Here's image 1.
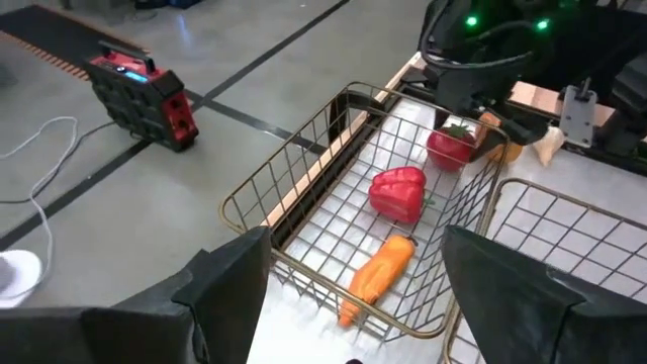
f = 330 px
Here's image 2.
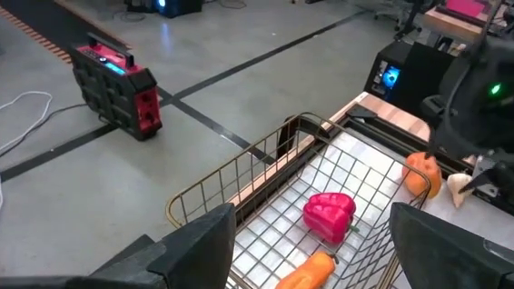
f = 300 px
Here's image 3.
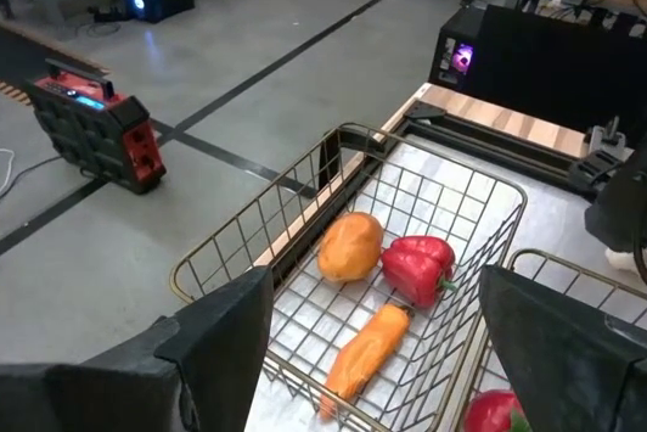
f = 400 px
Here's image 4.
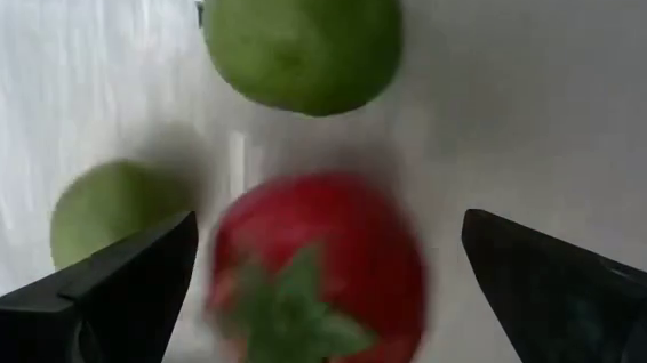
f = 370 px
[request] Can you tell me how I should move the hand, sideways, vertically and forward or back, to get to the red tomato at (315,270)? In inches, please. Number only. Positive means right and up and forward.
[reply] [-0.2, -0.1, -0.6]
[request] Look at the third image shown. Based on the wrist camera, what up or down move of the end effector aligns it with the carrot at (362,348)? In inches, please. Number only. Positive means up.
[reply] -7.0
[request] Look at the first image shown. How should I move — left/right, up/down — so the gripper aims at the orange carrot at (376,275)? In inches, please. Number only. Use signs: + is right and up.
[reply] [1.7, -6.2]
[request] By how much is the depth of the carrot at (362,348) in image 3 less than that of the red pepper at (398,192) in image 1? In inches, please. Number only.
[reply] 2.3
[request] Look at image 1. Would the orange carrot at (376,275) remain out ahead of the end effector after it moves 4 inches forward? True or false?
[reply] true
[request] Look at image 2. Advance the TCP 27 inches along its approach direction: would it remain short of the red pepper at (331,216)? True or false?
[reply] false
